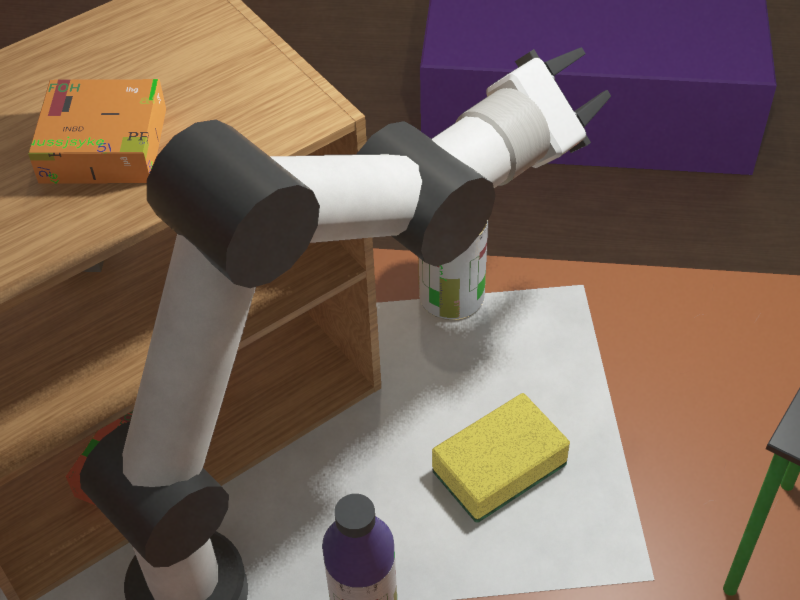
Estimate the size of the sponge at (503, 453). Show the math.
Actual span ~ 11.0 cm
Opposite edges: (448, 490), (551, 422)
Apparent span = sqrt((551 - 448)**2 + (490 - 422)**2) = 123 px
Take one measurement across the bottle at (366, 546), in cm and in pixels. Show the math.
Actual span ~ 5.4 cm
Opposite edges: (322, 549), (393, 545)
Apparent span = sqrt((393 - 322)**2 + (549 - 545)**2) = 71 px
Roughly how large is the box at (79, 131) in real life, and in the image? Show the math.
Actual span ~ 8.7 cm
Opposite edges: (35, 131), (161, 131)
Apparent span = 161 - 35 = 126 px
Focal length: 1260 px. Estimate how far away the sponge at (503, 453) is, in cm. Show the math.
Distance = focal length * actual span / apparent span = 1260 * 11.0 / 123 = 112.7 cm
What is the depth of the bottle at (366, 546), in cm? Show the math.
Distance = focal length * actual span / apparent span = 1260 * 5.4 / 71 = 95.8 cm
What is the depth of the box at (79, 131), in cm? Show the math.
Distance = focal length * actual span / apparent span = 1260 * 8.7 / 126 = 87.0 cm
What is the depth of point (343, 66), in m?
2.714
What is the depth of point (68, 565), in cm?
108.5
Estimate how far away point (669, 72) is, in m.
2.321
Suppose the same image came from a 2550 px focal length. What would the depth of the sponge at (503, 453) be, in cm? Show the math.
Distance = focal length * actual span / apparent span = 2550 * 11.0 / 123 = 228.0 cm
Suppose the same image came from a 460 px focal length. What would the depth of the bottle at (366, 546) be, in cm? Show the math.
Distance = focal length * actual span / apparent span = 460 * 5.4 / 71 = 35.0 cm
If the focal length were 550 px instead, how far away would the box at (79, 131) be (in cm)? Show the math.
Distance = focal length * actual span / apparent span = 550 * 8.7 / 126 = 38.0 cm
